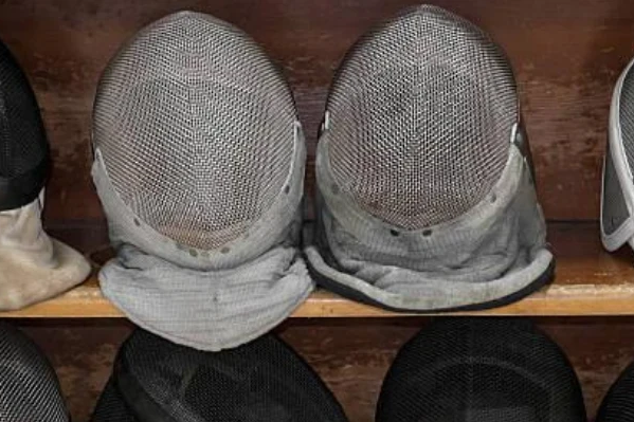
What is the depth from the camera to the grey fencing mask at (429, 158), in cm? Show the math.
Opposite edges: (429, 5), (429, 312)
True size across the view ≈ 37.1 cm
Size in the image = 312 − 5 = 307 px
Focal length ≈ 1220 px
Depth = focal length × true size / size in the image = 1220 × 37.1 / 307 = 147.4 cm
